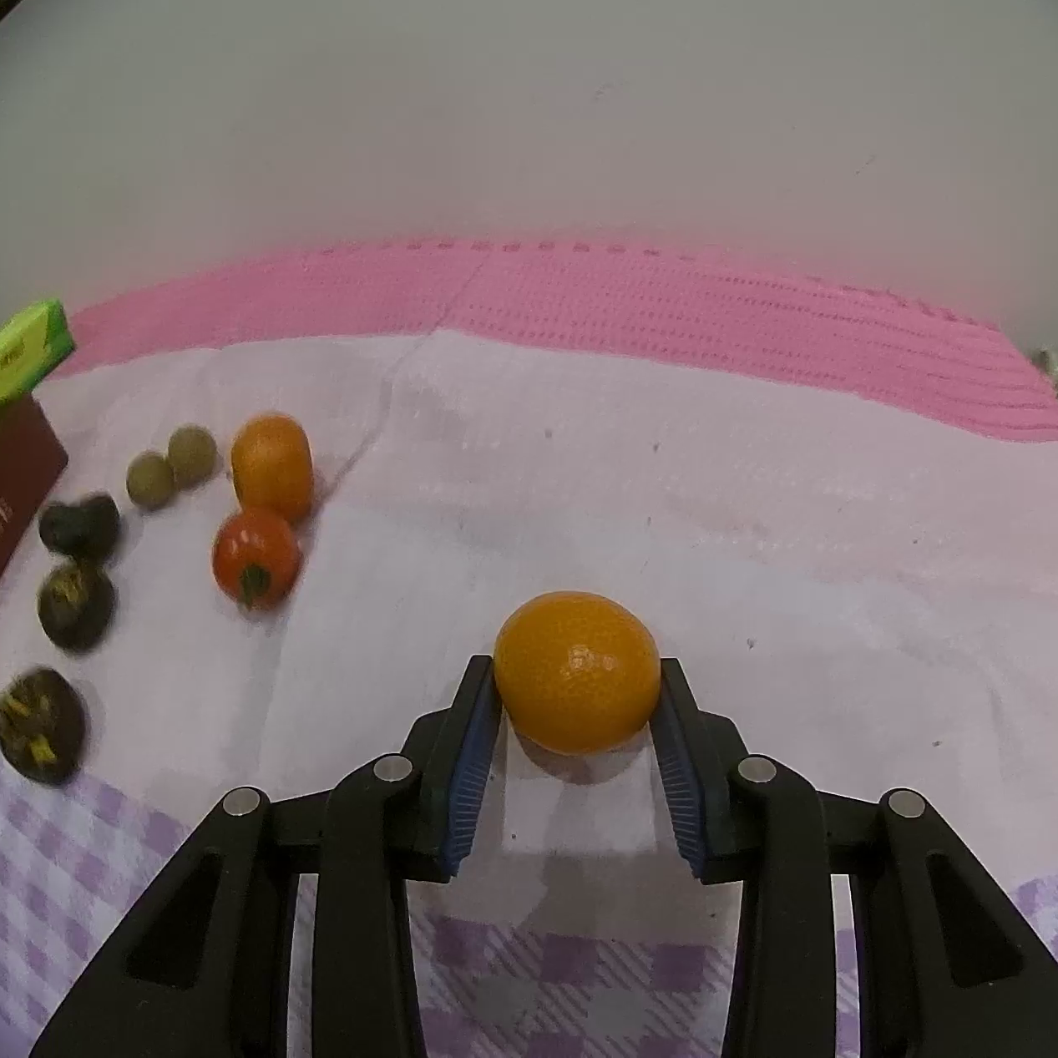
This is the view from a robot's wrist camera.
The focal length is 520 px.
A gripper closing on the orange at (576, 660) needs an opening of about 0.036 metres.
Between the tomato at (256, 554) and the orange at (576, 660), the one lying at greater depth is the tomato.
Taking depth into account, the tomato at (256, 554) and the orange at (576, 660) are 0.100 metres apart.
